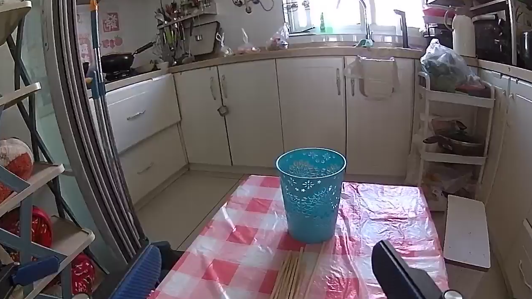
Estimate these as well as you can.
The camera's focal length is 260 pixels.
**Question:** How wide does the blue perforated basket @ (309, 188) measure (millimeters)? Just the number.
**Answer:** 104

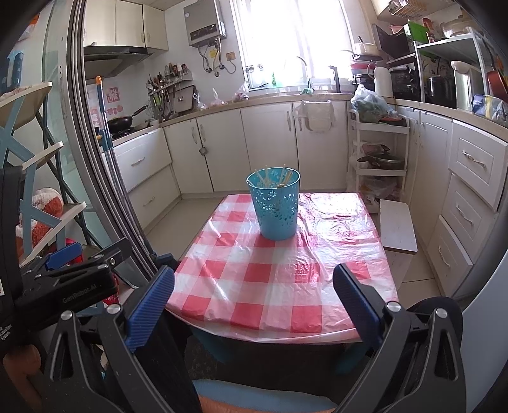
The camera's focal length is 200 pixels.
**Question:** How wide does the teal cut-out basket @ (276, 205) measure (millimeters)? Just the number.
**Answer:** 106

